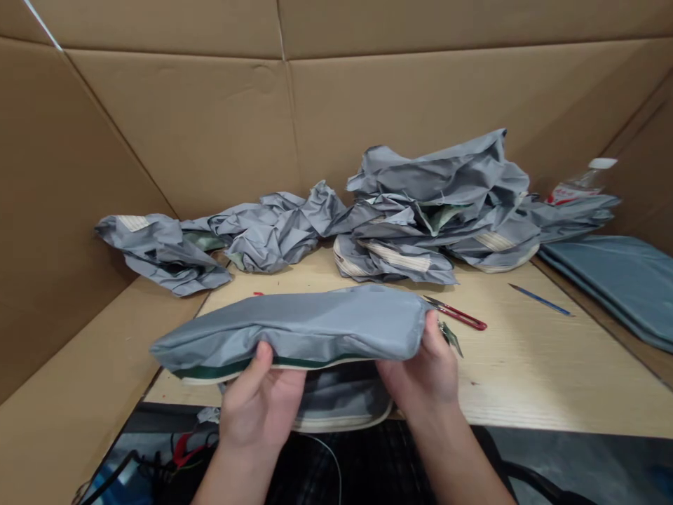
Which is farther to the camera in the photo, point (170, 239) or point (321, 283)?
point (321, 283)

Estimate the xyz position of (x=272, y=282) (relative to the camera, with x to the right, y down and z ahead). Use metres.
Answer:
(-0.132, 0.082, 0.448)

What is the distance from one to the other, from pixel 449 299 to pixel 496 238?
0.170m

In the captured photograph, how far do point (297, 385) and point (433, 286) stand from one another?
34.4 cm

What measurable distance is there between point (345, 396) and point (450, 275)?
0.982 ft

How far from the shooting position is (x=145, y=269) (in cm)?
37.6

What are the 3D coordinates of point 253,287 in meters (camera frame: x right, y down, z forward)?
(-0.168, 0.093, 0.437)

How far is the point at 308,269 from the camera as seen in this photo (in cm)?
48.8

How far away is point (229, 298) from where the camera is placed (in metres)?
0.404

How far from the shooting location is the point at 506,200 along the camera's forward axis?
0.374 m

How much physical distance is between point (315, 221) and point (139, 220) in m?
0.314

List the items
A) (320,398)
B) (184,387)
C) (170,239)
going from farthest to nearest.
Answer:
1. (170,239)
2. (184,387)
3. (320,398)

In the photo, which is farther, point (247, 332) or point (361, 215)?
point (361, 215)

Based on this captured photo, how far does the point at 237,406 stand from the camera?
0.510ft

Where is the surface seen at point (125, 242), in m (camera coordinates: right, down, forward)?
(-0.358, -0.021, 0.355)

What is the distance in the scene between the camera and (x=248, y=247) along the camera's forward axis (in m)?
0.415

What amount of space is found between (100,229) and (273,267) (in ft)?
1.003

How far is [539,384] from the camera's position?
0.304m

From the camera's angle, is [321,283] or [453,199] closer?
[453,199]

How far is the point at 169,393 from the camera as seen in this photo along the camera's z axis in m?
0.276

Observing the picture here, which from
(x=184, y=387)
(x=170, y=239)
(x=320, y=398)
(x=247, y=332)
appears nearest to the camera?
(x=247, y=332)

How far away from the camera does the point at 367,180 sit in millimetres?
446

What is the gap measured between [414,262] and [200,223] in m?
0.455
